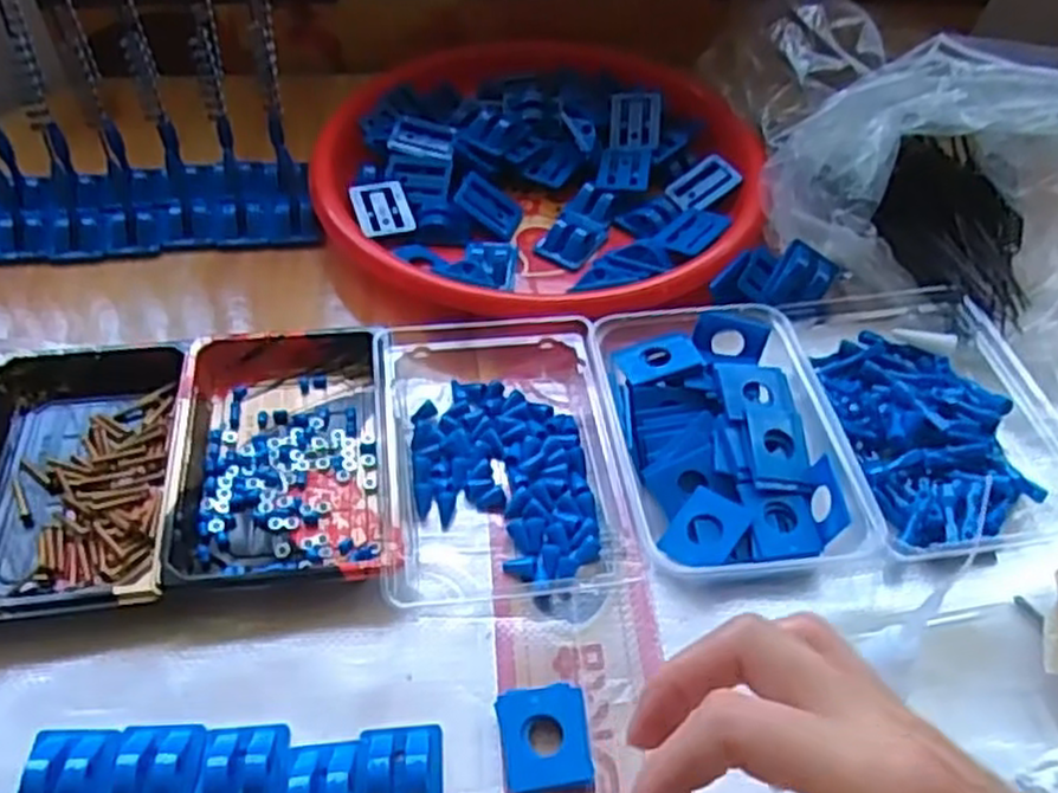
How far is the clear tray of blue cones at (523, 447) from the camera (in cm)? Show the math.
Endpoints: (509, 321), (507, 599)
Physical size: about 14.3 cm
Size in the image = sqrt((509 - 507)^2 + (599 - 321)^2) = 278 px
Focal length: about 900 px
Depth = focal length * physical size / size in the image = 900 * 14.3 / 278 = 46.3 cm
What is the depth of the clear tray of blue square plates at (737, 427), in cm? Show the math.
Endpoints: (696, 310), (768, 576)
Physical size: about 14.1 cm
Size in the image = sqrt((768 - 696)^2 + (576 - 310)^2) = 276 px
Depth = focal length * physical size / size in the image = 900 * 14.1 / 276 = 46.0 cm
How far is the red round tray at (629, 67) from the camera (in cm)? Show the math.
Endpoints: (309, 182), (766, 182)
Physical size: about 31.3 cm
Size in the image = 766 - 309 = 457 px
Depth = focal length * physical size / size in the image = 900 * 31.3 / 457 = 61.6 cm
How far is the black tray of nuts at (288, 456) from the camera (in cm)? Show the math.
Endpoints: (278, 334), (276, 578)
Physical size: about 12.4 cm
Size in the image = sqrt((278 - 276)^2 + (578 - 334)^2) = 244 px
Depth = focal length * physical size / size in the image = 900 * 12.4 / 244 = 45.7 cm
